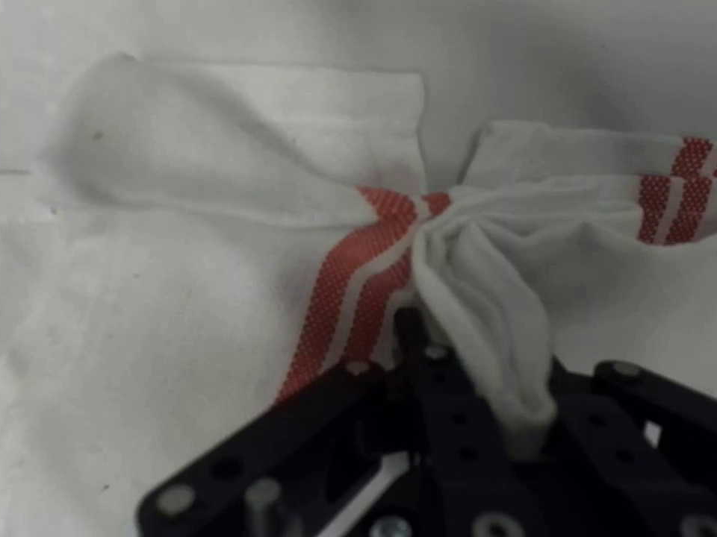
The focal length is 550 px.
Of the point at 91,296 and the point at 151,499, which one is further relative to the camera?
the point at 91,296

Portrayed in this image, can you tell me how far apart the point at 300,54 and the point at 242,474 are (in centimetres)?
11.6

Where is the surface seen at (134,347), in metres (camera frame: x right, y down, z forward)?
(-0.067, 0.024, 0.162)

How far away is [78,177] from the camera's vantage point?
151 mm

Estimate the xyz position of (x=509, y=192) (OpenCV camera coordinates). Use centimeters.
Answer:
(4.3, -2.2, 15.8)

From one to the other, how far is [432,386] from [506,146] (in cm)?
8.2

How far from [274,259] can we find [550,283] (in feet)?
0.271

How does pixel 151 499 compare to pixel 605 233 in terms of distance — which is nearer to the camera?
pixel 151 499

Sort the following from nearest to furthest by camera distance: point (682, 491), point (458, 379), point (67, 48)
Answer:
point (682, 491) → point (458, 379) → point (67, 48)

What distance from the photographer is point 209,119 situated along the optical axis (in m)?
0.150

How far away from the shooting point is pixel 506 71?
16.5cm

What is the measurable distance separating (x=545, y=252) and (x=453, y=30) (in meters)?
0.070

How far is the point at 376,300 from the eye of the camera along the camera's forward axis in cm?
16.1

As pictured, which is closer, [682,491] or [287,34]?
[682,491]

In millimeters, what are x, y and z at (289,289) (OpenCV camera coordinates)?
(-20, 6, 161)

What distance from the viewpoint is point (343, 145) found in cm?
15.8

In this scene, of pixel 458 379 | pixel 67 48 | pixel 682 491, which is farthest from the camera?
pixel 67 48

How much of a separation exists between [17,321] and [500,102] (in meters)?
0.161

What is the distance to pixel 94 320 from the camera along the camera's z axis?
16.1cm

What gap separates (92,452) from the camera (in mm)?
165

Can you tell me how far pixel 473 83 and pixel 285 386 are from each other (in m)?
0.107

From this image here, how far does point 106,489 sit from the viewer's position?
0.166 m

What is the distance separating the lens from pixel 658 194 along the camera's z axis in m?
0.169
